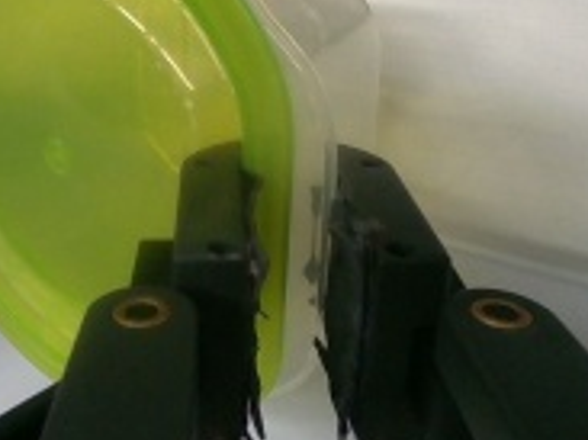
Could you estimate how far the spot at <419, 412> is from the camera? 0.083 metres.
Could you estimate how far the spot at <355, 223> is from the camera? 0.086 metres.
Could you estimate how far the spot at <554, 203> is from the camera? 0.153 metres.
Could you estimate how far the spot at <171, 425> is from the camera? 0.056 metres.
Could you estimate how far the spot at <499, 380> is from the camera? 0.065 metres.
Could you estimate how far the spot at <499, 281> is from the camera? 0.164 metres.
